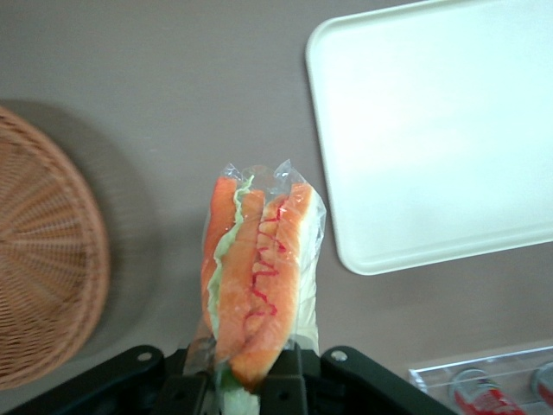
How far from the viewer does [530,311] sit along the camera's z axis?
15.34 inches

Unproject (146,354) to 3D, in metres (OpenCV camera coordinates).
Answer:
(-0.044, 0.047, 0.110)

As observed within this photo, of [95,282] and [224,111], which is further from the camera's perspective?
[224,111]

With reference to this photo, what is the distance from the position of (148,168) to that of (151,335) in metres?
0.19

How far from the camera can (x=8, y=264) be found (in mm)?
352

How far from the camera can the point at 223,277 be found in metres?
0.13

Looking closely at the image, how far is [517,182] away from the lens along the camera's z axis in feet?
1.19

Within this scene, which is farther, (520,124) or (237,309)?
(520,124)

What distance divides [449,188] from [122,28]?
0.38 m

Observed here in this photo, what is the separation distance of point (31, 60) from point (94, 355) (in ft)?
1.07

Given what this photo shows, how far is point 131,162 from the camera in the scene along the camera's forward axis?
0.35m

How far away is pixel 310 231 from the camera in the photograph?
0.15 meters

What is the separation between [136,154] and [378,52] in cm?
27.0

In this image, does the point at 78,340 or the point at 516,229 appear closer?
the point at 78,340

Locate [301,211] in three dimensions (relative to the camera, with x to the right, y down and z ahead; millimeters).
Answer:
(11, 0, 154)

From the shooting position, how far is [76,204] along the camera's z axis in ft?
0.99

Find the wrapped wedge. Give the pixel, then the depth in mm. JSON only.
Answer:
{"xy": [258, 281], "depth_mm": 121}

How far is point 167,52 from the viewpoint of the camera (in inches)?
13.24
